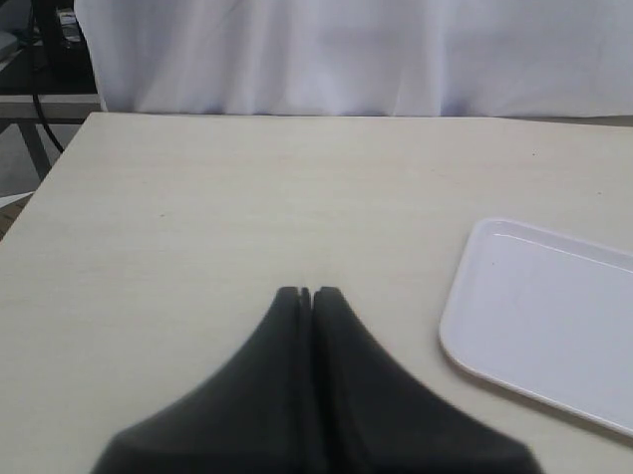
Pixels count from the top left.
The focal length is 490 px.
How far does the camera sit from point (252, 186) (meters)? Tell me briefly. The camera is separated from point (252, 186) by 0.521 m.
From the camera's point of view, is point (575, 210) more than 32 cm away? yes
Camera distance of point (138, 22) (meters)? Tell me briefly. The camera sees point (138, 22) at a depth of 0.599 m.
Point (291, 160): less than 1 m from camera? yes
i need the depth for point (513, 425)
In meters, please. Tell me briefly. The camera is separated from point (513, 425) by 0.296 m.
